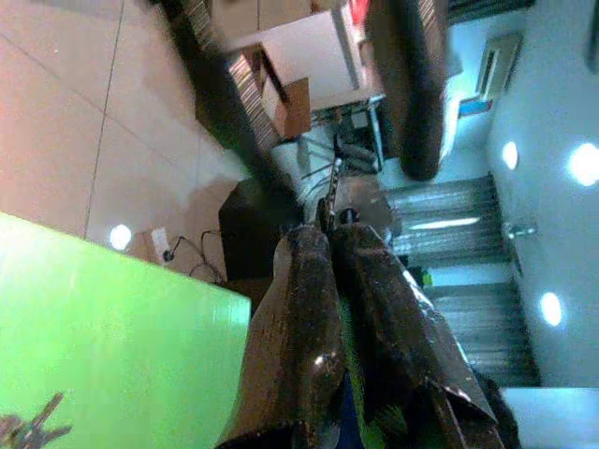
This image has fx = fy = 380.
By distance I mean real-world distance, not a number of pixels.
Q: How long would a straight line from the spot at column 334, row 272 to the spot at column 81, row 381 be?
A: Roughly 35.8 cm.
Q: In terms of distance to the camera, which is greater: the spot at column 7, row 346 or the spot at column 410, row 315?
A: Farther: the spot at column 7, row 346
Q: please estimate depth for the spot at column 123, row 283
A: Roughly 39.9 cm from the viewpoint.
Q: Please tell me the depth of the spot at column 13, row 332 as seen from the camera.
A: About 28.8 cm.
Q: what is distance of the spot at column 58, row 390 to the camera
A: Depth: 31.6 cm.
